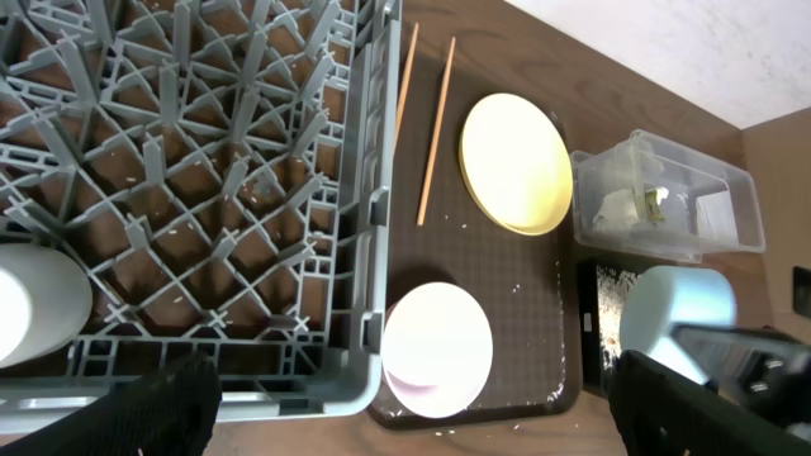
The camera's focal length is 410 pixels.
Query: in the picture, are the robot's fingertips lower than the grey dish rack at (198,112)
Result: yep
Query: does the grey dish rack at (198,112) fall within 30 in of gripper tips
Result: yep
